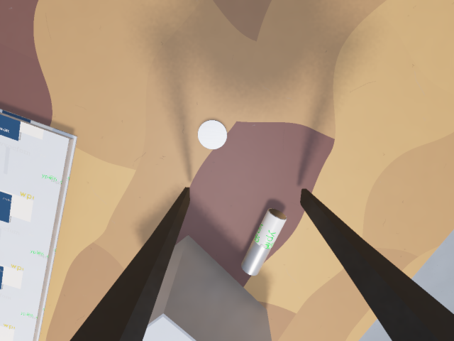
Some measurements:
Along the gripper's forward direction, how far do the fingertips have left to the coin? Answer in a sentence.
Ignoring sideways offset, the coin is ahead of the fingertips along the gripper's axis by 11 millimetres.
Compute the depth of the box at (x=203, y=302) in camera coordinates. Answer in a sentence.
The box appears at a camera distance of 148 millimetres.
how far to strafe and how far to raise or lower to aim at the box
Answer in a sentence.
Aligning the claw with the box in the tool frame takes 26 millimetres left and 57 millimetres down.
